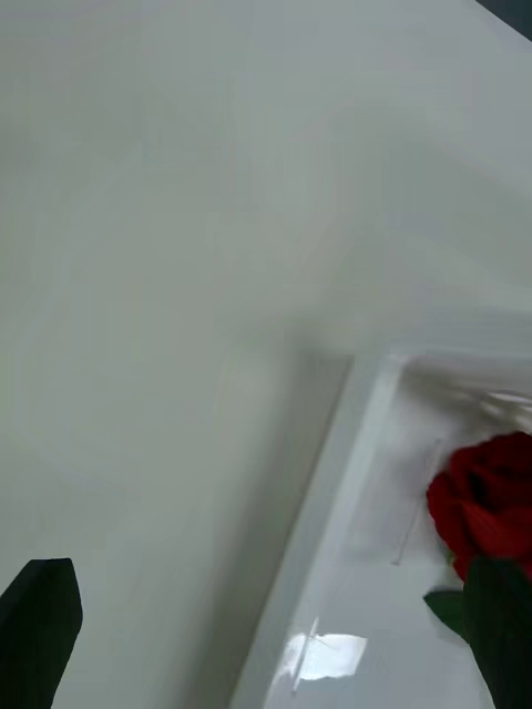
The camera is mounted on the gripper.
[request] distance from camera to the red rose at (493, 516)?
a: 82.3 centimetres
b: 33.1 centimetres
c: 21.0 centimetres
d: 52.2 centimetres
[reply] c
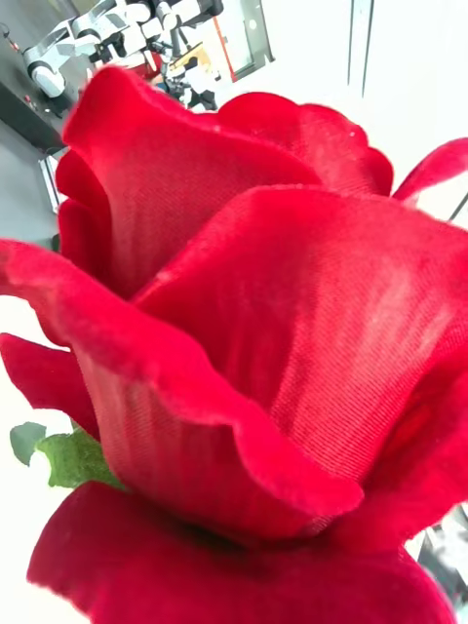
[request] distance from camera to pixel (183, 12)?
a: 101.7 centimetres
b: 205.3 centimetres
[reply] b
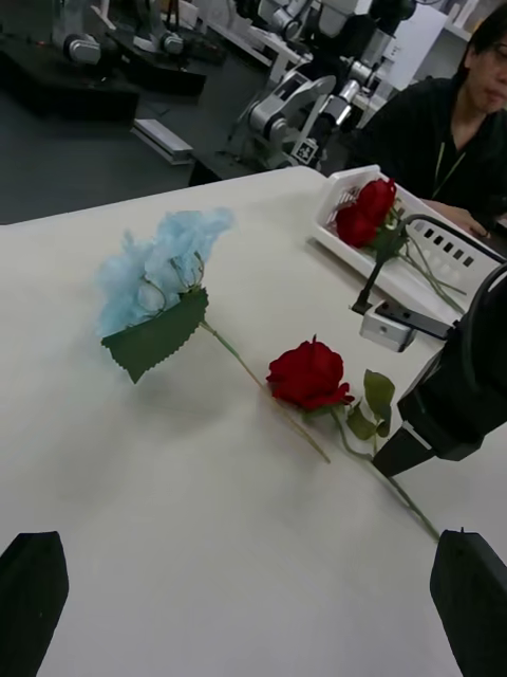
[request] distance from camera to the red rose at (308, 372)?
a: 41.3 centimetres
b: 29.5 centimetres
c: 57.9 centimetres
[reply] a
